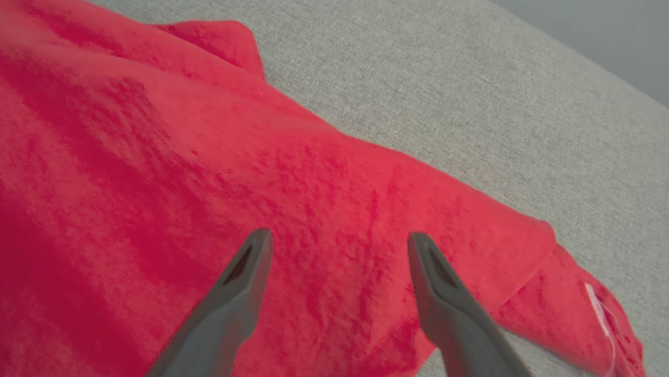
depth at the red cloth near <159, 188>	133 mm.
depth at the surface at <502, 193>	192 mm.
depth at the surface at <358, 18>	217 mm.
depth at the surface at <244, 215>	139 mm.
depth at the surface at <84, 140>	130 mm.
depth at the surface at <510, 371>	62 mm.
